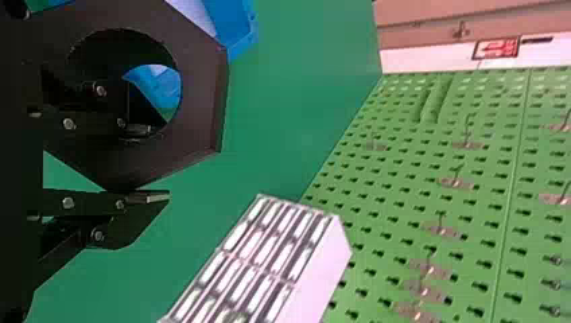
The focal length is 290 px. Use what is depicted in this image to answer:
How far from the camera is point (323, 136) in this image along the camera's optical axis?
36.38 inches

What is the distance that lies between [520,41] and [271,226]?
4.650 feet

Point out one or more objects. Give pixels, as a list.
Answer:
- nut (198, 101)

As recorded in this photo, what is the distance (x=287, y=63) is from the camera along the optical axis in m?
0.72

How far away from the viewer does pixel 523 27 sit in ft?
4.54

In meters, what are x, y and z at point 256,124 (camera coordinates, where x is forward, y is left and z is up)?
(0.671, 0.070, 0.092)

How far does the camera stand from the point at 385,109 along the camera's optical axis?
1053mm

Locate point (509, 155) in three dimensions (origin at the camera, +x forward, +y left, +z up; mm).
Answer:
(733, -567, 22)

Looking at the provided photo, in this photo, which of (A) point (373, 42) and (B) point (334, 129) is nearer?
(B) point (334, 129)

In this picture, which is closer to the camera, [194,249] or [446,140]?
[194,249]

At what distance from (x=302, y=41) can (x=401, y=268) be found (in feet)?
1.96

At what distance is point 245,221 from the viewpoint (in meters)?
0.65

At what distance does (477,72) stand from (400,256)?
78.4cm

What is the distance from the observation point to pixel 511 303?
50.9cm

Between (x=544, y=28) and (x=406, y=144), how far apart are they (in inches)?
42.81

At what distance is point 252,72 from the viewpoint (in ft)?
2.08

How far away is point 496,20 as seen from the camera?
1.50 meters

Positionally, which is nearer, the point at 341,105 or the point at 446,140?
the point at 446,140
